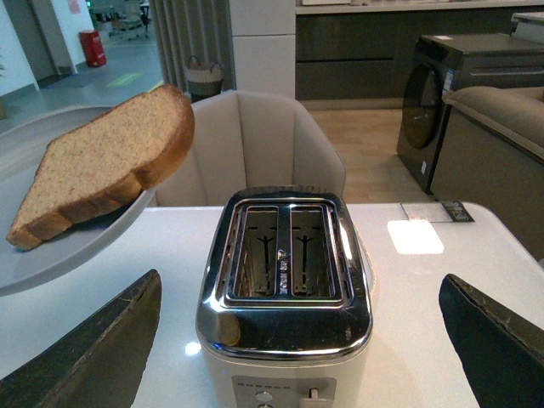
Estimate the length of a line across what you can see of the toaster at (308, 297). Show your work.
Actual span ≈ 14.9 cm
Edge pixels: (200, 297), (369, 297)
Span in the image = 369 − 200 = 169 px
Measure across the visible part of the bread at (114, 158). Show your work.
Actual span ≈ 15.1 cm
Edge pixels: (18, 210), (193, 116)
Span in the image = √((193 − 18)² + (210 − 116)²) = 199 px
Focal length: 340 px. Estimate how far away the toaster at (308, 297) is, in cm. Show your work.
Depth = focal length × actual span / span in the image = 340 × 14.9 / 169 = 30.0 cm
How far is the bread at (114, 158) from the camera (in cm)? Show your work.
Depth = focal length × actual span / span in the image = 340 × 15.1 / 199 = 25.8 cm
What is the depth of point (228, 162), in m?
0.923
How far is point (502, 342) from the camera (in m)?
0.076
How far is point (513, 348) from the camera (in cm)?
7.3
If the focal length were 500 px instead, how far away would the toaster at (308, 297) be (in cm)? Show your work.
Depth = focal length × actual span / span in the image = 500 × 14.9 / 169 = 44.1 cm
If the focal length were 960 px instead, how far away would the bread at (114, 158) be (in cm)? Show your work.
Depth = focal length × actual span / span in the image = 960 × 15.1 / 199 = 72.8 cm
